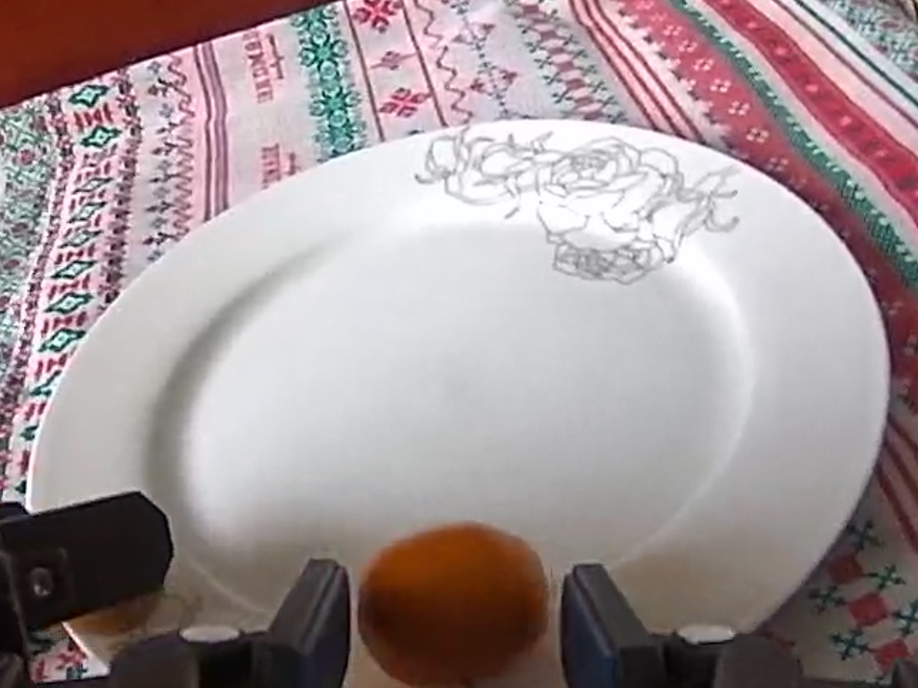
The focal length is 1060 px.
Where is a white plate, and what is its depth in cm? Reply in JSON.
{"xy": [598, 341], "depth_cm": 25.6}
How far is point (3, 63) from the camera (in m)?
0.402
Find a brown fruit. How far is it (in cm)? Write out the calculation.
Position in the image: (456, 599)
Edge pixels: (452, 525), (452, 687)
Size in pixels = 687 - 525 = 162 px
Real size: about 2.3 cm
Distance from the camera = focal length * real size / size in pixels = 1060 * 2.3 / 162 = 15.0 cm
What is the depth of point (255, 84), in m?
0.402
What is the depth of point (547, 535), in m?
0.216
